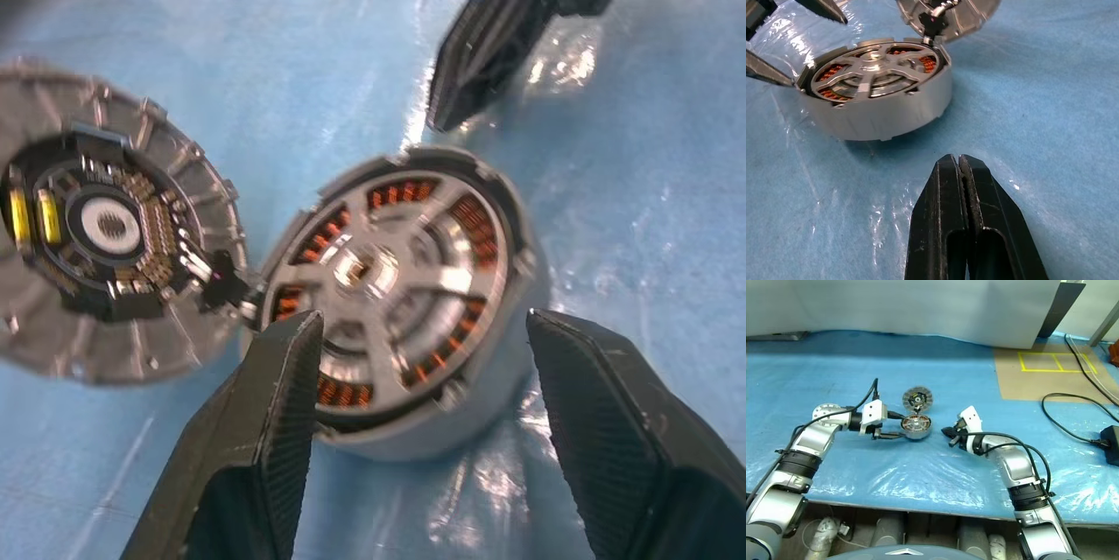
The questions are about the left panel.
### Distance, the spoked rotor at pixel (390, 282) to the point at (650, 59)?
around 16.0 cm

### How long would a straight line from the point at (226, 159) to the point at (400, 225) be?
around 12.9 cm

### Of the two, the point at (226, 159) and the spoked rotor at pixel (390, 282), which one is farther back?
the point at (226, 159)

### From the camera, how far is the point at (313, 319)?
around 10.1 cm

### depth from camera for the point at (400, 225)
around 14.3 cm

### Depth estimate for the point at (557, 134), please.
around 18.6 cm

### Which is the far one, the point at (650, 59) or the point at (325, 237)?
the point at (650, 59)

